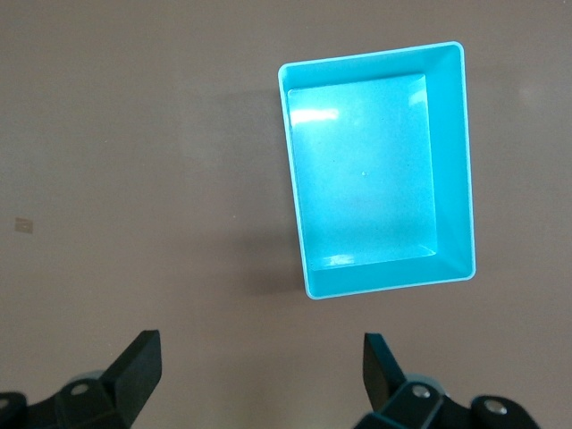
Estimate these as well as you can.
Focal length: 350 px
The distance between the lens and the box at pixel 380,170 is 554 millimetres.
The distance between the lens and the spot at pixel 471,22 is 526 millimetres.
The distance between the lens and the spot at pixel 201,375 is 605 millimetres.
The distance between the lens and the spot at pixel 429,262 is 548 millimetres.
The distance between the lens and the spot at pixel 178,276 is 580 millimetres.
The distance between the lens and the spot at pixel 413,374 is 602 millimetres.
